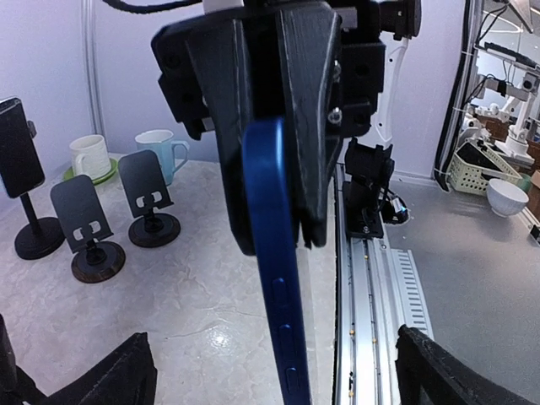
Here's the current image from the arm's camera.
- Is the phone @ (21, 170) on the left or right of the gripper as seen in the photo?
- left
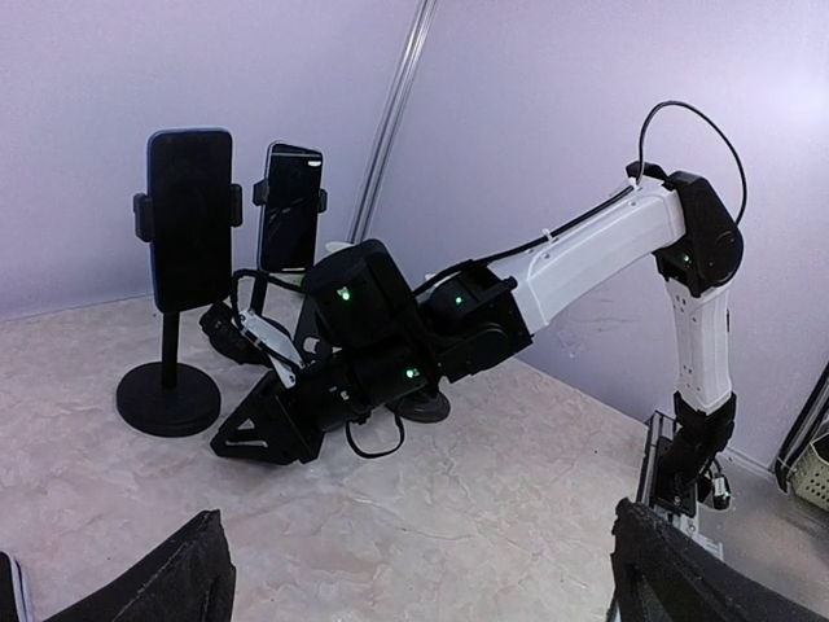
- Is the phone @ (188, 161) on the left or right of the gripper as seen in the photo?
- left
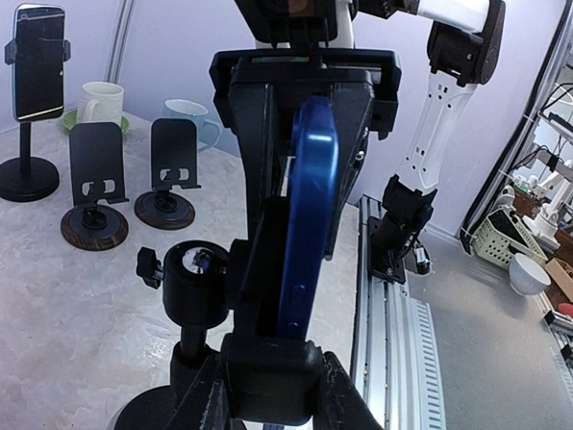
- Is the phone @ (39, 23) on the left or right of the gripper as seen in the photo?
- left
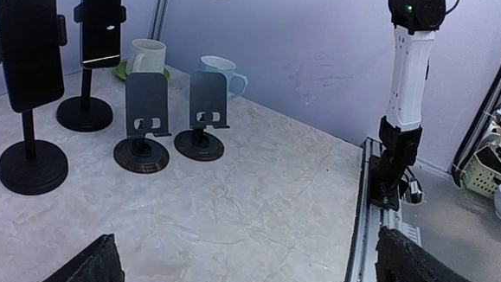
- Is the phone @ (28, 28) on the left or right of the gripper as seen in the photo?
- left
